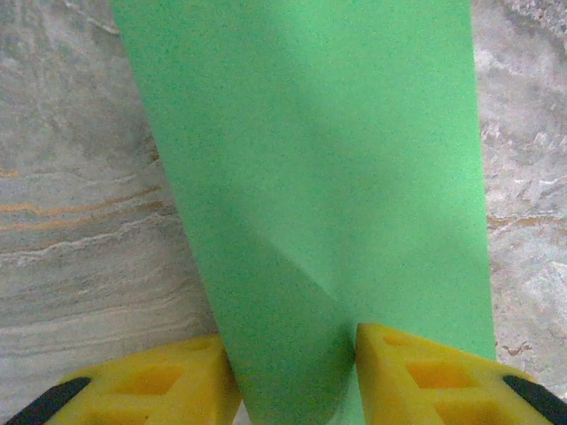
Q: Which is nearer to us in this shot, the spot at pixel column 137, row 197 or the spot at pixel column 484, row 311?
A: spot at pixel column 137, row 197
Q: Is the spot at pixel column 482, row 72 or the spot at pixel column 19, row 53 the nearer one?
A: spot at pixel column 19, row 53
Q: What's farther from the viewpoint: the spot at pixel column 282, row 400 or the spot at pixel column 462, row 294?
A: spot at pixel column 462, row 294
